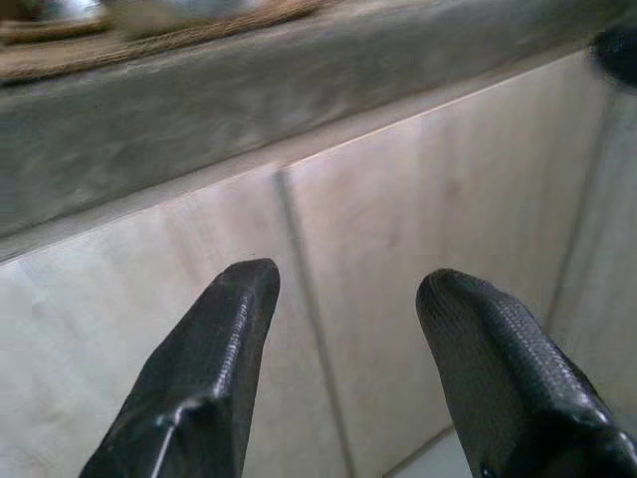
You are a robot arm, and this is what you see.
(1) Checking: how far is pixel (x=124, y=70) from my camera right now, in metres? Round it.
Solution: I'd estimate 0.26 m.
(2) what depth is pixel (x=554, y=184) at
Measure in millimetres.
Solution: About 568 mm.
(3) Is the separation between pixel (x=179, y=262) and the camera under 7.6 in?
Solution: no
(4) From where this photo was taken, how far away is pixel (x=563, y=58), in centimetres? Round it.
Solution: Pixel (x=563, y=58) sits about 44 cm away.
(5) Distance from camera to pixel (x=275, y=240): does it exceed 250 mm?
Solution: yes
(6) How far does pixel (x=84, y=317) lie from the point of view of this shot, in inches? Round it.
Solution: Its depth is about 13 in.
